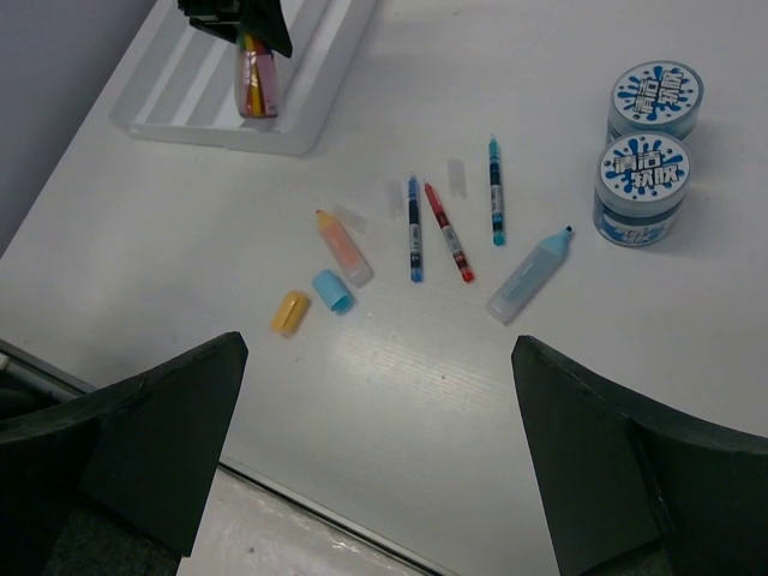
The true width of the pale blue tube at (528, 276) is 0.027m.
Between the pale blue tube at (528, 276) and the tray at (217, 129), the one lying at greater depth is the tray.
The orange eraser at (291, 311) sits 0.463m from the camera.
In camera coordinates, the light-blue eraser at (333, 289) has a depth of 0.454m.
